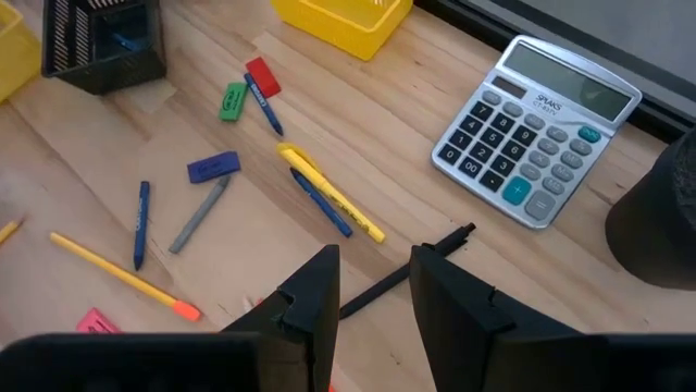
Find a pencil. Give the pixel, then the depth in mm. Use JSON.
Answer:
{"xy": [121, 276], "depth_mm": 318}

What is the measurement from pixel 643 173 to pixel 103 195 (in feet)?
1.681

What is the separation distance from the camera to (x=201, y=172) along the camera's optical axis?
1.134 feet

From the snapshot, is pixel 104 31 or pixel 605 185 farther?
pixel 104 31

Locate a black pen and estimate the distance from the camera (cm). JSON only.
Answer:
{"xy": [384, 284], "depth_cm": 29.5}

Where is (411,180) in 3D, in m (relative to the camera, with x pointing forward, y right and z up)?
(0.331, 0.062, 0.018)

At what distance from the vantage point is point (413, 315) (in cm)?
29.0

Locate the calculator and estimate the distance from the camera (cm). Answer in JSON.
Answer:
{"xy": [538, 131], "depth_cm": 31.4}

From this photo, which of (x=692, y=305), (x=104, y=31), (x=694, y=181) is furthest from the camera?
(x=104, y=31)

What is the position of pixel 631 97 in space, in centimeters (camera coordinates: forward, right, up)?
(29.5, 24.2, 8.6)

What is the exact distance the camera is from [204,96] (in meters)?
0.385

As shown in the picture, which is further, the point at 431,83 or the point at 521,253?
the point at 431,83

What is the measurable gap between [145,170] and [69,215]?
0.084m

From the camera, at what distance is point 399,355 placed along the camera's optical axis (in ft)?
0.919

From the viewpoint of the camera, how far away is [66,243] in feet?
1.095

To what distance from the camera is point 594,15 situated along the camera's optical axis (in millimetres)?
355

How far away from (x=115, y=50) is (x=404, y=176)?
37.2 centimetres

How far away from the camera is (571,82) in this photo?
0.312 metres

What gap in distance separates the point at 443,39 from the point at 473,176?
0.560 ft

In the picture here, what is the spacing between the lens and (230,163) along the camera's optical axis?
0.346 metres
